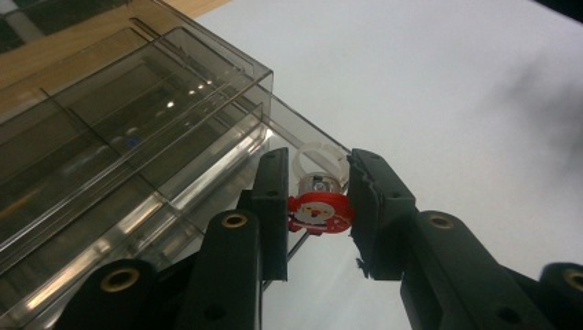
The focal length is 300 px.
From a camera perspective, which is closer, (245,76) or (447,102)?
(245,76)

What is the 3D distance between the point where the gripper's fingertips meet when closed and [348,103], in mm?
197

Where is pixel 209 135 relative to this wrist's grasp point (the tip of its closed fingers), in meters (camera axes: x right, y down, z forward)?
(-0.052, -0.023, 0.040)

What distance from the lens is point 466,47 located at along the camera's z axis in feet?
1.170

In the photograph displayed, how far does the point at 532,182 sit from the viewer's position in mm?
269

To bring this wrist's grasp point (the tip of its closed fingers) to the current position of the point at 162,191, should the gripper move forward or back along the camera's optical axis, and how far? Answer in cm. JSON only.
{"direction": "forward", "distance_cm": 3.7}

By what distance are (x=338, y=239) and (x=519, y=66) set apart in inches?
12.40

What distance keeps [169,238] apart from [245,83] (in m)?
0.106

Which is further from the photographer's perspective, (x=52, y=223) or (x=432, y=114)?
(x=432, y=114)

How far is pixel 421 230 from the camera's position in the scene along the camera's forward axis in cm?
6.8

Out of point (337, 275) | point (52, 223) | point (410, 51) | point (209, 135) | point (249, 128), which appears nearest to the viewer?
point (52, 223)

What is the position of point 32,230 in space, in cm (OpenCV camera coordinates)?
(-9.4, 2.4, 10.7)

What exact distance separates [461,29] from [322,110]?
23.7cm

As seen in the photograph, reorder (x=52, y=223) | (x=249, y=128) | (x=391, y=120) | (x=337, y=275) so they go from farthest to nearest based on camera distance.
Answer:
1. (x=391, y=120)
2. (x=337, y=275)
3. (x=249, y=128)
4. (x=52, y=223)

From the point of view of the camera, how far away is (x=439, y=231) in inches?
2.67

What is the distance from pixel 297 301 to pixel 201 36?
0.582 ft

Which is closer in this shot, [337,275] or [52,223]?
[52,223]

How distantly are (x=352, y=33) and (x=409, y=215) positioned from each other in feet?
1.062

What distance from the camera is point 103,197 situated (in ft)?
0.396

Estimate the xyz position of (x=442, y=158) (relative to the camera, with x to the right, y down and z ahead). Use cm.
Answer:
(13.7, -0.6, 27.2)

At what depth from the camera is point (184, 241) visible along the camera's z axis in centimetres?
20.2

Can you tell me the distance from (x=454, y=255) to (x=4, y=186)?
266 mm

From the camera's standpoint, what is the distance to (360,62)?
0.324 m

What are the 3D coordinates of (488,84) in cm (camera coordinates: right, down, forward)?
(21.8, -8.9, 32.8)

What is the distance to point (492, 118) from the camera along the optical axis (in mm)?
303

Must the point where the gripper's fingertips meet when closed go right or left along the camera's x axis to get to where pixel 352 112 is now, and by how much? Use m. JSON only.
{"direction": "right", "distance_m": 0.049}

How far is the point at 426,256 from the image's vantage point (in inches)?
2.49
